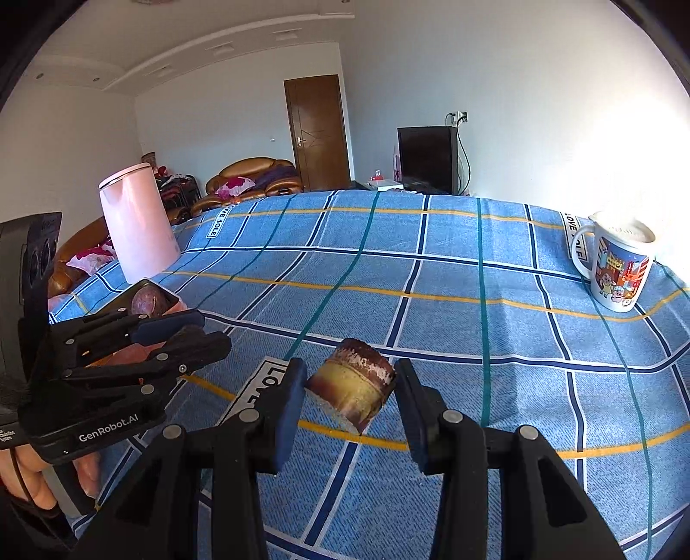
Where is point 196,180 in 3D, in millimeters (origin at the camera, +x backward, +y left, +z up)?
(-3465, 2455, 1876)

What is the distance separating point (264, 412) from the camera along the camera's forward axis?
0.079 meters

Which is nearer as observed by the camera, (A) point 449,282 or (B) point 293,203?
(A) point 449,282

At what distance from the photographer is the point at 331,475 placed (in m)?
0.128

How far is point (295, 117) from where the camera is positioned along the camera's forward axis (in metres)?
3.474

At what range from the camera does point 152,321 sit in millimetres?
144

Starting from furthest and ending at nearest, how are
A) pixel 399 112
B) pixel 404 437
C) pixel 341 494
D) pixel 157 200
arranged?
pixel 399 112
pixel 157 200
pixel 404 437
pixel 341 494

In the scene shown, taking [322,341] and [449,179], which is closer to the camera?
[322,341]

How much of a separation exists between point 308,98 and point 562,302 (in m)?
4.549

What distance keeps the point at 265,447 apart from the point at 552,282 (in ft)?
1.095

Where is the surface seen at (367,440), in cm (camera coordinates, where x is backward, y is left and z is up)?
(-14.5, -1.2, -8.7)

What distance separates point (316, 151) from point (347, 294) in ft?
14.252

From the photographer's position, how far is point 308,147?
379.6 cm

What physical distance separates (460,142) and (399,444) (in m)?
1.740

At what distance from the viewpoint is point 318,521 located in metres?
0.103

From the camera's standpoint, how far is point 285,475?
0.420 feet

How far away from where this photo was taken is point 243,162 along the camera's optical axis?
3.339 metres

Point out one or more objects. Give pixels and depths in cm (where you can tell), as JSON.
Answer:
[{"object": "short cut chunk", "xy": [352, 386], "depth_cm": 10.0}, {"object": "pink kettle", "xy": [138, 224], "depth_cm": 35.6}, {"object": "cartoon mug", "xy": [619, 267]}]
